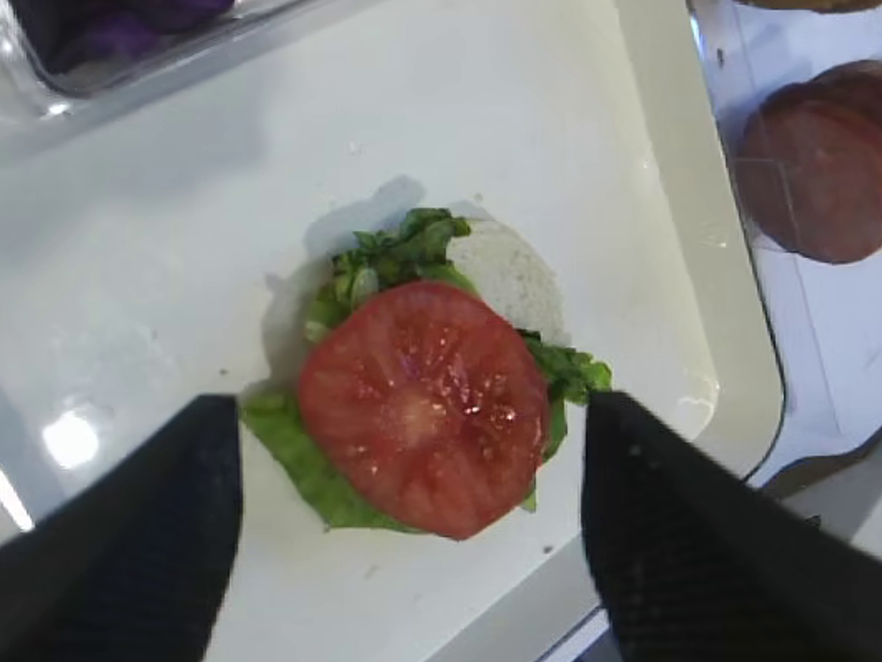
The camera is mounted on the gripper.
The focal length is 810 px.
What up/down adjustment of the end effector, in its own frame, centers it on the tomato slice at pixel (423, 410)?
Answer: 5.3cm down.
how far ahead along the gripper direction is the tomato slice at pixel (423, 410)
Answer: Roughly 9.7cm.
